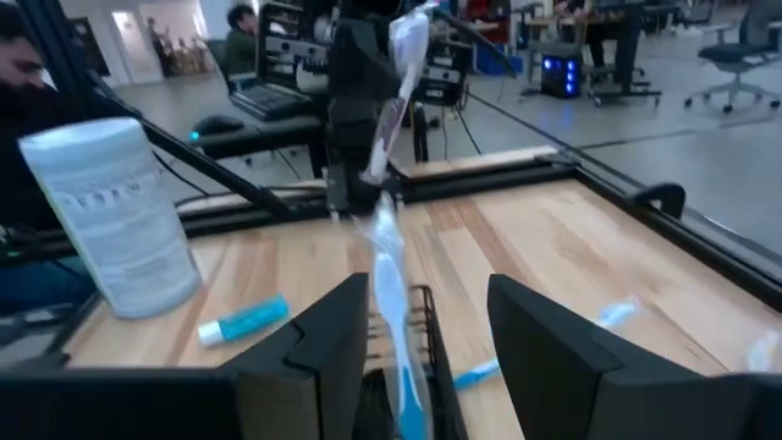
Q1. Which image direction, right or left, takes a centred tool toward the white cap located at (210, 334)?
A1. Left.

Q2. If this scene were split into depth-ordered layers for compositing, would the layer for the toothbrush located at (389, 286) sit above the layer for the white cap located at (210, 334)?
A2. Yes.

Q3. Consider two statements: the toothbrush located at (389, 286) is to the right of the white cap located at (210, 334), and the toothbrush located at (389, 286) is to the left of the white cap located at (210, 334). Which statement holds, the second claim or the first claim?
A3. The first claim.

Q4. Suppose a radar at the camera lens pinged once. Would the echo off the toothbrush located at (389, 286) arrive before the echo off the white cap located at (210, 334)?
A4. Yes.

